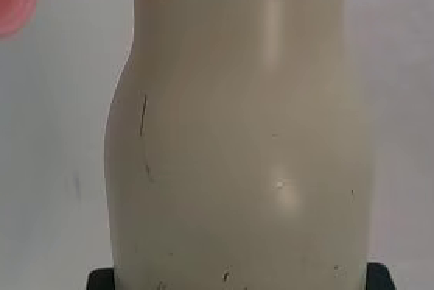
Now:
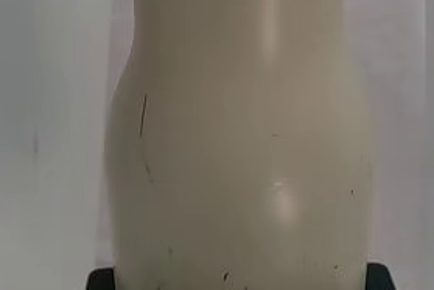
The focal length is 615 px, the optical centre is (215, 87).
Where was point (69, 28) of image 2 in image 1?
[96, 63]
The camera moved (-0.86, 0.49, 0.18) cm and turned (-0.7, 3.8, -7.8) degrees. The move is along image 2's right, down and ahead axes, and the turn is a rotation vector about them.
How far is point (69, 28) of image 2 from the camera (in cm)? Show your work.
Same point in image 1: (96, 63)
Lens distortion: small
Without the rotation = (96, 63) rotated by (0.7, -3.8, 7.8) degrees = (58, 36)
Parallax in x = 58 - 69 = -11 px
Pixels from centre = 58 - 215 = -157 px
Depth = (focal length × move right - pixels from centre × move ahead) / parallax = (615 × (-0.86) - (-157) × 0.18) / (-11) = (-528.9 - (-28.26)) / (-11) = -500.64 / (-11) = 45.5 cm
